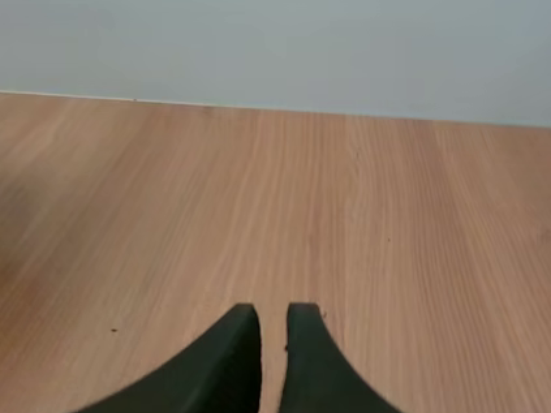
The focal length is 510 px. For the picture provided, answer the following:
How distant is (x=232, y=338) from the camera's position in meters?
0.095

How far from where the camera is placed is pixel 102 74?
485mm

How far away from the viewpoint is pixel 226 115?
47.4cm

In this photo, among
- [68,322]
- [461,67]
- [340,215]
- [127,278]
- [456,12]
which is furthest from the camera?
[461,67]

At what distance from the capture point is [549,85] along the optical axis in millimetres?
438

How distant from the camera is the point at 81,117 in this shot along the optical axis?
1.537 ft

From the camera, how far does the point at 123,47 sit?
18.31 inches

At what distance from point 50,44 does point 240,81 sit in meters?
0.173

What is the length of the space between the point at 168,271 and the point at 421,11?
0.295 metres

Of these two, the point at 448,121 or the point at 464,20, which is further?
the point at 448,121

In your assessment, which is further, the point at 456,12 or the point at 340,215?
the point at 456,12

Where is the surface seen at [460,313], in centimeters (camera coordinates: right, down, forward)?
(10.7, 6.2, 28.4)

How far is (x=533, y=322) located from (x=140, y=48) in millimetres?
389

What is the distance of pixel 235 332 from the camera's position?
0.097 m

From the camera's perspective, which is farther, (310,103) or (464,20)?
(310,103)

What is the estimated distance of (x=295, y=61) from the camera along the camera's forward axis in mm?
454

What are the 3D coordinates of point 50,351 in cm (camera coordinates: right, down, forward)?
(-11.3, 7.3, 27.0)

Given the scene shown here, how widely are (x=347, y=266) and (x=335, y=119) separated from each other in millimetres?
197

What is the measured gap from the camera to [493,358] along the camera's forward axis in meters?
0.259

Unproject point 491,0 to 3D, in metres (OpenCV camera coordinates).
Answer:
(0.181, -0.173, 0.400)

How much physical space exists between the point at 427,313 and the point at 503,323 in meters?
0.043

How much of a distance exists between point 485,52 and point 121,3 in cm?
32.0

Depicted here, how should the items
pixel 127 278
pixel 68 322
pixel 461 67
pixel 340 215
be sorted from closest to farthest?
pixel 68 322 → pixel 127 278 → pixel 340 215 → pixel 461 67
